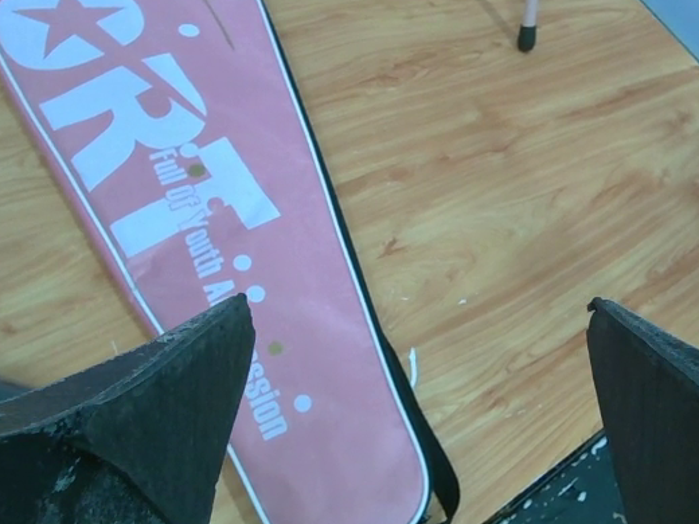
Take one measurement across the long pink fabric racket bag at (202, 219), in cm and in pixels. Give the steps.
Real span ≈ 16.4 cm
Edges: (110, 270), (320, 155)
Span in the image = √((320 - 110)² + (270 - 155)²) = 239 px
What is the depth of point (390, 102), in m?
0.541
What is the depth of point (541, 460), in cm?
41.3
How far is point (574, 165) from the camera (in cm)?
56.9
